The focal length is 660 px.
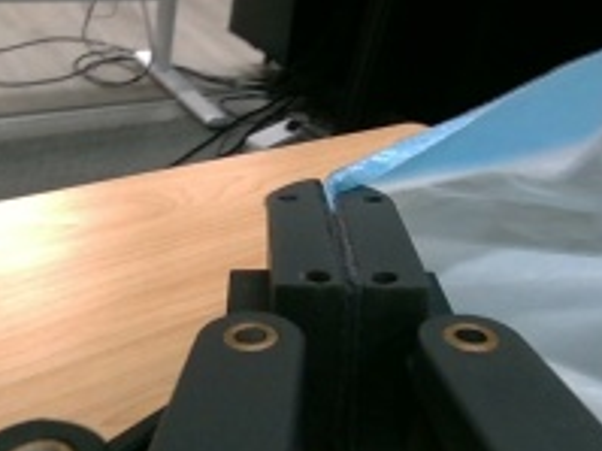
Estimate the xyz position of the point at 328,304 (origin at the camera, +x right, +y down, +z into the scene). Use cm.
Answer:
(0.3, 1.0, 8.5)

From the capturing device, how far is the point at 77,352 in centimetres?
36.8

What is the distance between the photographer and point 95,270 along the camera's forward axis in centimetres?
42.9

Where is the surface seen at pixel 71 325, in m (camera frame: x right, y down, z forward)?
(-0.137, 0.060, 0.384)

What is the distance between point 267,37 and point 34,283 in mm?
1734

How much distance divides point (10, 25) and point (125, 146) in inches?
32.11

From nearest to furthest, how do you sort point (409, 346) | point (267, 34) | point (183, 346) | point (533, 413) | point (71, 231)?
point (533, 413) < point (409, 346) < point (183, 346) < point (71, 231) < point (267, 34)

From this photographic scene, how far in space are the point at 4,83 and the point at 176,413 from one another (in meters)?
2.06

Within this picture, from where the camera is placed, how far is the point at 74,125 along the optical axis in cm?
180.7

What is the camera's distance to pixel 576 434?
6.1 centimetres

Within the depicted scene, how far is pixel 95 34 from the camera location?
90.53 inches

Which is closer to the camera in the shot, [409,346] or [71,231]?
[409,346]

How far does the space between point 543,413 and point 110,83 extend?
2121mm

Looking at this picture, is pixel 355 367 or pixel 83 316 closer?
pixel 355 367

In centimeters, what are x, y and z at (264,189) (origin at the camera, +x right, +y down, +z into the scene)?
(-3.1, -3.0, 55.8)

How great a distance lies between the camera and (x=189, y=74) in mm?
2215

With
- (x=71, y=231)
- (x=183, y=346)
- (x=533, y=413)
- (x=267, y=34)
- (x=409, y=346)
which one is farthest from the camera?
(x=267, y=34)

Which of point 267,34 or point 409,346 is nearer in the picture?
point 409,346

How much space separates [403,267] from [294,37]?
1872 millimetres

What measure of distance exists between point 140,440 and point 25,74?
83.45 inches

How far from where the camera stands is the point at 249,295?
9.8cm

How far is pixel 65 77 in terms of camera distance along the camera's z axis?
2.01 metres

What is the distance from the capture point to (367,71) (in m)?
1.68
